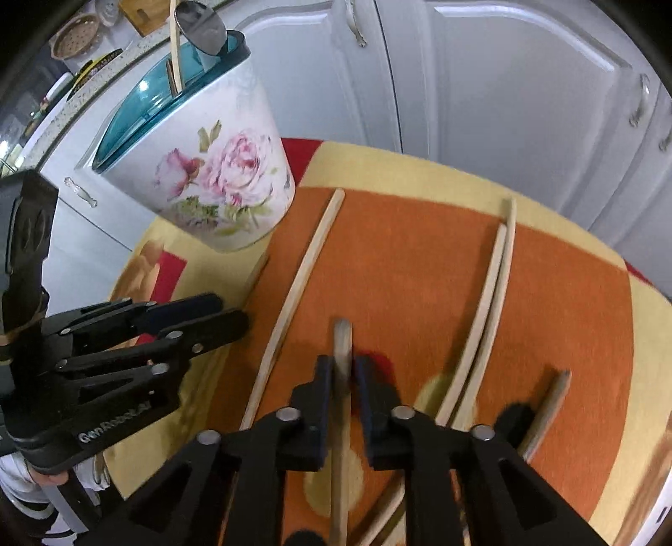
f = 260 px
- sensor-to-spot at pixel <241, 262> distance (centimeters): 17.4
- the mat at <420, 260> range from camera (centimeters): 13.9
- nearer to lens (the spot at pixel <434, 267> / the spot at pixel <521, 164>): spot at pixel <434, 267>
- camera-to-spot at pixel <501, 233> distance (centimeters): 12.6
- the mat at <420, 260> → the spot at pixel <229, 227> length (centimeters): 12.0
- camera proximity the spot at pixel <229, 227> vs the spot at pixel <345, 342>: spot at pixel <345, 342>
